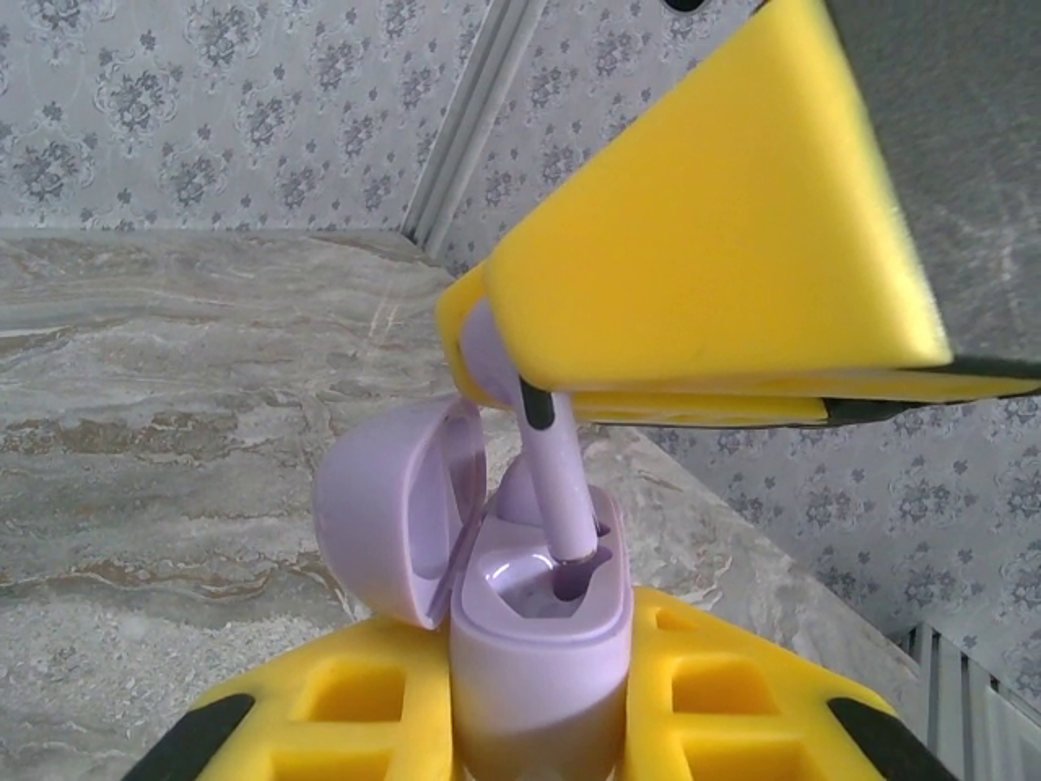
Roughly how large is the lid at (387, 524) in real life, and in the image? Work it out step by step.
Physical size ≈ 2.4 cm
Edges: (361, 599), (432, 399)
Apparent size = sqrt((432 - 361)^2 + (599 - 399)^2) = 212 px
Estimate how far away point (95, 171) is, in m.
0.505
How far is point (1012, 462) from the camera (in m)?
0.546
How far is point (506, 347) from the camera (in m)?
0.062
